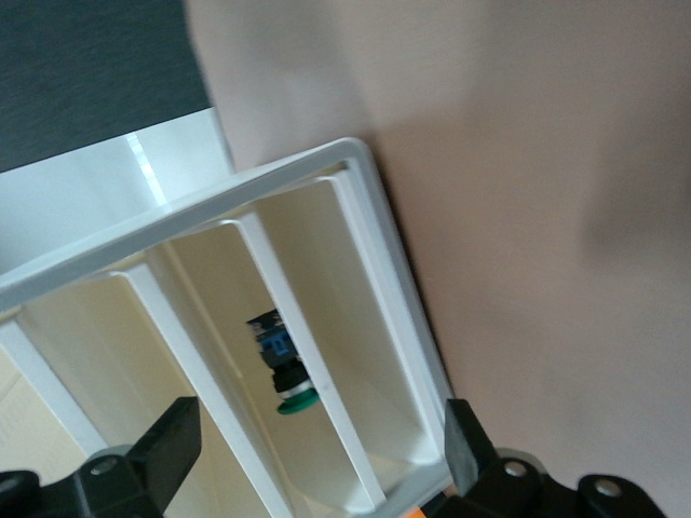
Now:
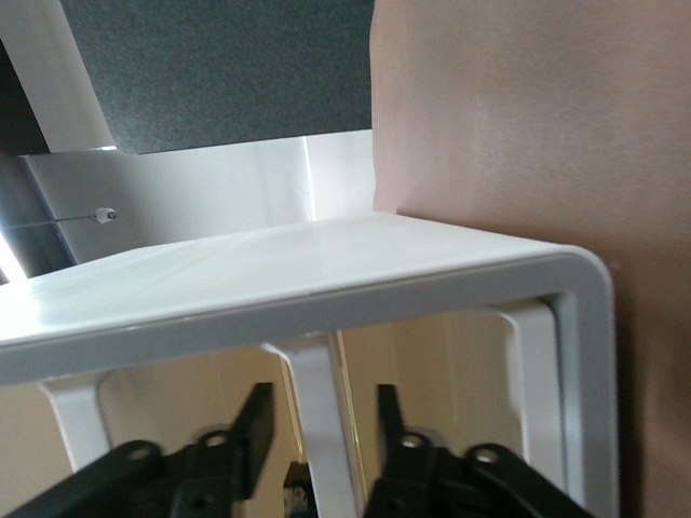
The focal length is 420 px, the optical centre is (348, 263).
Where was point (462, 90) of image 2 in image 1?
[279, 69]
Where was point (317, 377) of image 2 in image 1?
[253, 225]
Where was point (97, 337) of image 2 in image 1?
[143, 230]
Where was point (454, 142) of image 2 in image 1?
[283, 104]
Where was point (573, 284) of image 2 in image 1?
[352, 153]
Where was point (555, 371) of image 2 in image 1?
[358, 197]
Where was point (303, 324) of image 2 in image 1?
[240, 198]
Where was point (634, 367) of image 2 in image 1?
[390, 186]
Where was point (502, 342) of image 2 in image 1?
[333, 193]
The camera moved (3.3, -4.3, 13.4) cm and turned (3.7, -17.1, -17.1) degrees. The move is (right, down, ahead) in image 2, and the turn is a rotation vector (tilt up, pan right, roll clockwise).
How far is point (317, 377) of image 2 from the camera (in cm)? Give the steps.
Same point in image 1: (253, 225)
Lens distortion: small
Corrected for the turn = (253, 225) rotated by (-3.7, 17.1, 17.1) degrees = (389, 245)
Parallax in y = 245 - 377 = -132 px
Pixels from centre = 245 - 263 = -18 px
Depth = (focal length × move down - pixels from centre × move ahead) / parallax = (420 × (-4.3) - (-18) × 13.4) / (-132) = (-1806 - (-241.2)) / (-132) = -1564.8 / (-132) = 11.9 cm
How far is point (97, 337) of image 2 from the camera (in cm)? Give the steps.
Same point in image 1: (143, 230)
Lens distortion: small
Corrected for the turn = (143, 230) rotated by (-3.7, 17.1, 17.1) degrees = (294, 223)
Parallax in x = 294 - 97 = 197 px
Pixels from centre = 294 - 348 = -54 px
Depth = (focal length × move right - pixels from centre × move ahead) / parallax = (420 × 3.3 - (-54) × 13.4) / 197 = (1386 - (-723.6)) / 197 = 2109.6 / 197 = 10.7 cm
